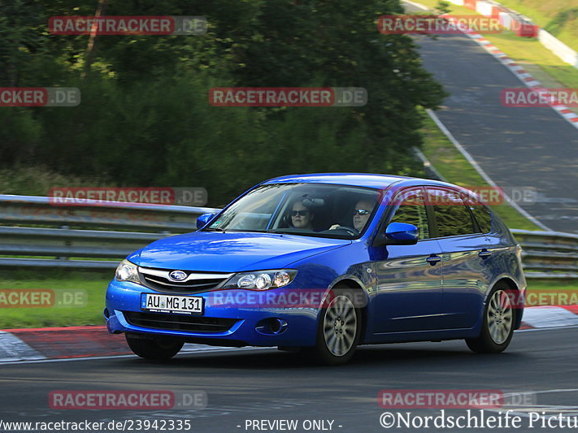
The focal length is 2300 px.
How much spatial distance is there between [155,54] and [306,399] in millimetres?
31388

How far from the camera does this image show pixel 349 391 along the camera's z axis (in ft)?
49.2

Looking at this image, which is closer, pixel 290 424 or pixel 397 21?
pixel 290 424

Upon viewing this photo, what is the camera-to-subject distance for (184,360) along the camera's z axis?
18344mm

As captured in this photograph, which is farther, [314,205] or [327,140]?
[327,140]

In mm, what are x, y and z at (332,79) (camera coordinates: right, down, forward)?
(1030, -3285, 55062)

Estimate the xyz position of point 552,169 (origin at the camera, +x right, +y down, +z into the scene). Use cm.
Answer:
(784, -140, 6856)

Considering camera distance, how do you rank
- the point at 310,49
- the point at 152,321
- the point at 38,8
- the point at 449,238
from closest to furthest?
the point at 152,321 → the point at 449,238 → the point at 38,8 → the point at 310,49

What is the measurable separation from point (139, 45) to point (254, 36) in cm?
847

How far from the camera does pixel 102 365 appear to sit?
56.6ft

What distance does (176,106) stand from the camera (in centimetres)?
3981

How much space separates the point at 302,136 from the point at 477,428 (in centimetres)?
3316

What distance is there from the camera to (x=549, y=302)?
32.6 m

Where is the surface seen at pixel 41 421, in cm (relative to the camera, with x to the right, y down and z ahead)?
(-132, 110, 1232)

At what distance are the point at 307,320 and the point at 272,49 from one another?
119 feet

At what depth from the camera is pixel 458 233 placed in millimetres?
20859

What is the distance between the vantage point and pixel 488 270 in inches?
828

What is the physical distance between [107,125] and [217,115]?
9.54ft

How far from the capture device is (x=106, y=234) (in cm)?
2602

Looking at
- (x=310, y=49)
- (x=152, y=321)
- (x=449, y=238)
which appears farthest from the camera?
(x=310, y=49)

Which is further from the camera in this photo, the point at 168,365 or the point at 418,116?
the point at 418,116

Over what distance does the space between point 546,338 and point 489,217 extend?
3090mm

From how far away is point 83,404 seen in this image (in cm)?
1338
